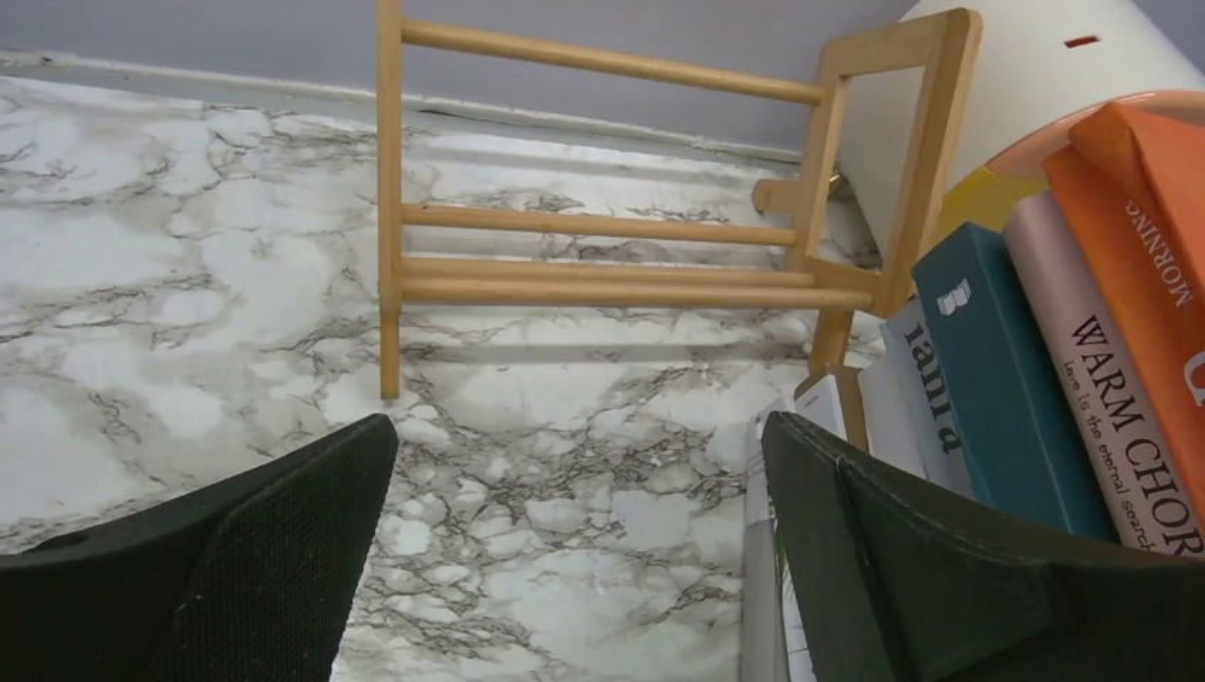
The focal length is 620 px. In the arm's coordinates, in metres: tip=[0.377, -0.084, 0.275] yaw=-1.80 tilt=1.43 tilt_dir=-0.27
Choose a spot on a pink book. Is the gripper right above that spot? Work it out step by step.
Pink book: at (1101, 399)
Going straight down, the gripper lands at: (465, 598)
Error right in the image ≈ 0.196 m
Error up in the image ≈ 0.035 m
Image right, in the arm's axes = (cos(yaw), sin(yaw)) = (cos(-1.80), sin(-1.80)) = (-0.227, -0.974)
Image up, in the arm's axes = (-sin(yaw), cos(yaw)) = (0.974, -0.227)
Move = error right · image right + error up · image up = 0.196 · (-0.227, -0.974) + 0.035 · (0.974, -0.227) = (-0.010, -0.199) m
Goal = tip + move = (0.377, -0.084) + (-0.010, -0.199) = (0.367, -0.283) m
Distance to move = √((-0.010)² + (-0.199)²) = 0.199 m
Lined up (within 0.02 m)? 0.199 ≥ 0.02, so no
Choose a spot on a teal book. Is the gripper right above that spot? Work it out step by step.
Teal book: at (995, 370)
Going straight down, the gripper lands at: (465, 598)
Error right in the image ≈ 0.191 m
Error up in the image ≈ 0.063 m
Image right, in the arm's axes = (cos(yaw), sin(yaw)) = (cos(-1.80), sin(-1.80)) = (-0.227, -0.974)
Image up, in the arm's axes = (-sin(yaw), cos(yaw)) = (0.974, -0.227)
Move = error right · image right + error up · image up = 0.191 · (-0.227, -0.974) + 0.063 · (0.974, -0.227) = (0.018, -0.200) m
Goal = tip + move = (0.377, -0.084) + (0.018, -0.200) = (0.395, -0.284) m
Distance to move = √(0.018² + (-0.200)²) = 0.201 m
Lined up (within 0.02 m)? 0.201 ≥ 0.02, so no
